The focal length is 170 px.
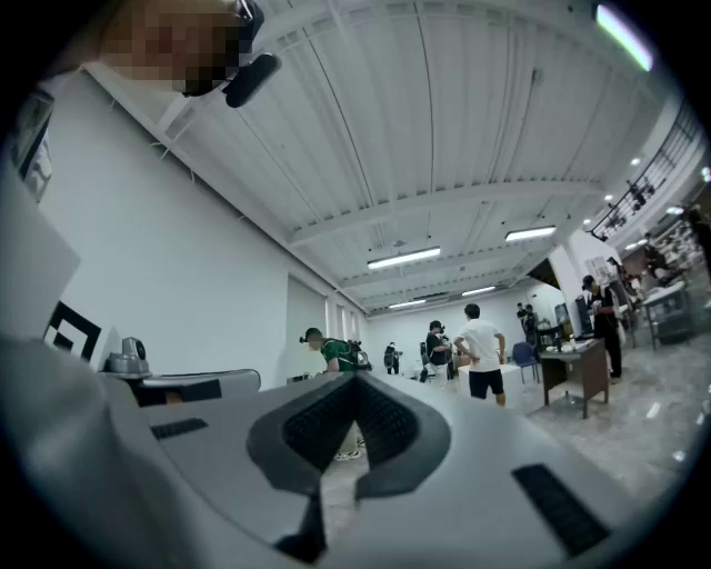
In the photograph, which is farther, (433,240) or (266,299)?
(433,240)

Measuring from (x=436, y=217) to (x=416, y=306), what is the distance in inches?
123.33

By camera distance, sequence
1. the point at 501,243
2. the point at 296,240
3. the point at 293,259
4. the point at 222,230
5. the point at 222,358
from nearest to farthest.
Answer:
the point at 222,358, the point at 222,230, the point at 296,240, the point at 293,259, the point at 501,243

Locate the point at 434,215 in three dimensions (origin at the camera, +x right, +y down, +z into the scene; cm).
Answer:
(108.3, -101.6, 214.6)

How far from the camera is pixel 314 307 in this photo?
3121mm

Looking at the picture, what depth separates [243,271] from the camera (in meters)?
1.555

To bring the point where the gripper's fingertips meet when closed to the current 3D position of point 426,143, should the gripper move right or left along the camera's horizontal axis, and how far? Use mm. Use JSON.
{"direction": "right", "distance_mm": 651}

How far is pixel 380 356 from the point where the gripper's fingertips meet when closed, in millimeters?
5157

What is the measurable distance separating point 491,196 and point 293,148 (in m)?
2.221

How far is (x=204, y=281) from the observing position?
1.112 meters

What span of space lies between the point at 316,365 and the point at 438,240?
3.038m

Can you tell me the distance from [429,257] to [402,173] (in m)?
2.058

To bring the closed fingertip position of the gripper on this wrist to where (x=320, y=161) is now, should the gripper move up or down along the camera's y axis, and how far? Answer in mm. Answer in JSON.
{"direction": "up", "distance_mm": 1244}

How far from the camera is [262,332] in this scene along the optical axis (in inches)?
64.57

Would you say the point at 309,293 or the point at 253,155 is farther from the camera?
the point at 309,293

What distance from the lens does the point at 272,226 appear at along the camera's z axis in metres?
1.845

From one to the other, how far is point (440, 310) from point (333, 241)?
376.5 cm

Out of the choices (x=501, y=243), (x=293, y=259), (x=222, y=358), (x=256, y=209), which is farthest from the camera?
(x=501, y=243)

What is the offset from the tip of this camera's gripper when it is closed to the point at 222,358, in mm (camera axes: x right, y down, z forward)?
(-1129, 548, 1012)

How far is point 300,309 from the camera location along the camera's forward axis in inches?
104.18

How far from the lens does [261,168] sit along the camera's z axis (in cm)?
129.0

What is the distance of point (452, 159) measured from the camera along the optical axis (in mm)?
1376

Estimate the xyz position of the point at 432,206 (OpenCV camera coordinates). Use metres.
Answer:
(0.859, -0.932, 1.735)

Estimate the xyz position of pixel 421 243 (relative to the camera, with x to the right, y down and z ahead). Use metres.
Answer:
(1.114, -0.755, 2.797)

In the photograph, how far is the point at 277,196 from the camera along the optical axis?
1632mm

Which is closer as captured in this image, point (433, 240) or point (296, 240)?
point (296, 240)

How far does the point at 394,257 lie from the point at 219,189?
233.8cm
